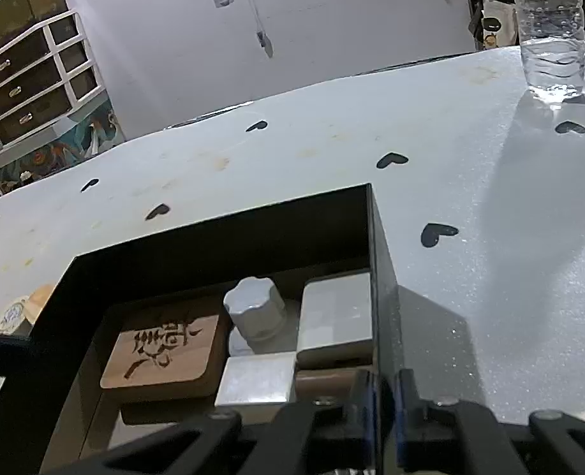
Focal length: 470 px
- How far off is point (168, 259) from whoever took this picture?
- about 272 millimetres
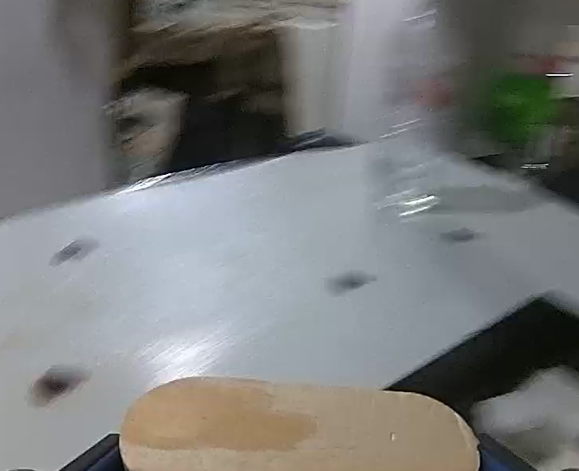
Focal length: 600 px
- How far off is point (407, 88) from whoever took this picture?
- about 545 millimetres
